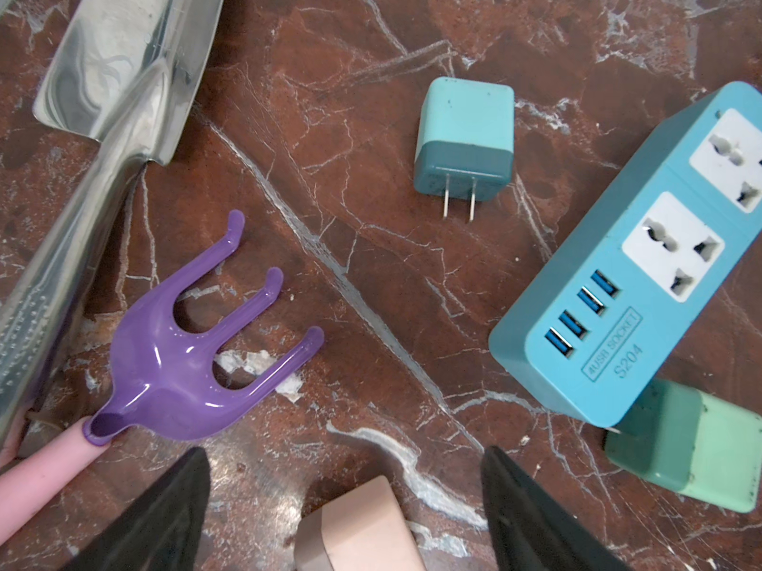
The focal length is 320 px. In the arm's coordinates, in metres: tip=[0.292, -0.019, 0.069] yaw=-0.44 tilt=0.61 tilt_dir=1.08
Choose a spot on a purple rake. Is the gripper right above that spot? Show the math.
Purple rake: at (185, 365)
Spot straight below the gripper: (337, 414)
Offset right in the picture ≈ -0.071 m
Offset up in the picture ≈ 0.023 m
Picture right, in the arm's axes = (cos(yaw), sin(yaw)) = (cos(-0.44), sin(-0.44)) = (0.905, -0.426)
Picture up, in the arm's axes = (-sin(yaw), cos(yaw)) = (0.426, 0.905)
Move = offset right · picture right + offset up · picture up = -0.071 · (0.905, -0.426) + 0.023 · (0.426, 0.905) = (-0.054, 0.051) m
Goal = tip + move = (0.292, -0.019) + (-0.054, 0.051) = (0.238, 0.032) m
Length of the move = √((-0.054)² + 0.051²) = 0.074 m
Lined up (within 0.02 m)? 0.074 ≥ 0.02, so no
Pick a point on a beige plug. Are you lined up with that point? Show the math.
Beige plug: at (356, 528)
Spot straight below the gripper: (337, 414)
Offset right in the picture ≈ 0.007 m
Offset up in the picture ≈ -0.035 m
Picture right, in the arm's axes = (cos(yaw), sin(yaw)) = (cos(-0.44), sin(-0.44)) = (0.905, -0.426)
Picture up, in the arm's axes = (-sin(yaw), cos(yaw)) = (0.426, 0.905)
Move = offset right · picture right + offset up · picture up = 0.007 · (0.905, -0.426) + (-0.035) · (0.426, 0.905) = (-0.009, -0.035) m
Goal = tip + move = (0.292, -0.019) + (-0.009, -0.035) = (0.283, -0.054) m
Length of the move = √((-0.009)² + (-0.035)²) = 0.036 m
Lined up (within 0.02 m)? 0.036 ≥ 0.02, so no
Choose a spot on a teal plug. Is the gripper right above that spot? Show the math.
Teal plug: at (463, 138)
Spot straight below the gripper: (337, 414)
Offset right in the picture ≈ 0.056 m
Offset up in the picture ≈ 0.118 m
Picture right, in the arm's axes = (cos(yaw), sin(yaw)) = (cos(-0.44), sin(-0.44)) = (0.905, -0.426)
Picture up, in the arm's axes = (-sin(yaw), cos(yaw)) = (0.426, 0.905)
Move = offset right · picture right + offset up · picture up = 0.056 · (0.905, -0.426) + 0.118 · (0.426, 0.905) = (0.101, 0.083) m
Goal = tip + move = (0.292, -0.019) + (0.101, 0.083) = (0.393, 0.064) m
Length of the move = √(0.101² + 0.083²) = 0.131 m
Lined up (within 0.02 m)? 0.131 ≥ 0.02, so no
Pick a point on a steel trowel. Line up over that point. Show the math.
Steel trowel: at (70, 231)
Spot straight below the gripper: (337, 414)
Offset right in the picture ≈ -0.119 m
Offset up in the picture ≈ 0.080 m
Picture right, in the arm's axes = (cos(yaw), sin(yaw)) = (cos(-0.44), sin(-0.44)) = (0.905, -0.426)
Picture up, in the arm's axes = (-sin(yaw), cos(yaw)) = (0.426, 0.905)
Move = offset right · picture right + offset up · picture up = -0.119 · (0.905, -0.426) + 0.080 · (0.426, 0.905) = (-0.074, 0.123) m
Goal = tip + move = (0.292, -0.019) + (-0.074, 0.123) = (0.218, 0.104) m
Length of the move = √((-0.074)² + 0.123²) = 0.144 m
Lined up before moving (within 0.02 m)? 0.144 ≥ 0.02, so no
